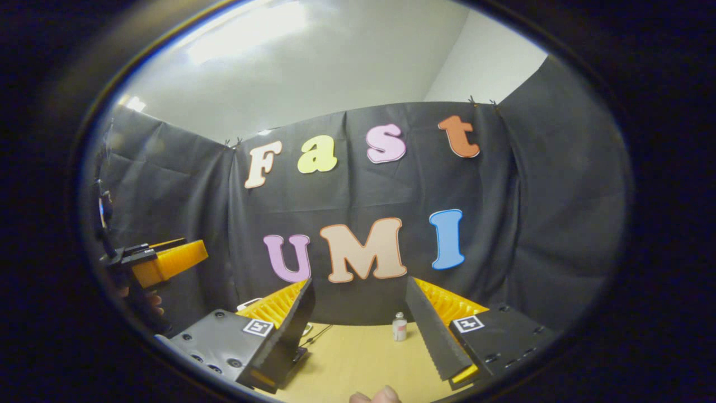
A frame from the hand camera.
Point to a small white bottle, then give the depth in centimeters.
column 398, row 327, 55.8 cm
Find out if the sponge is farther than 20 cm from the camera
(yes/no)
Not visible
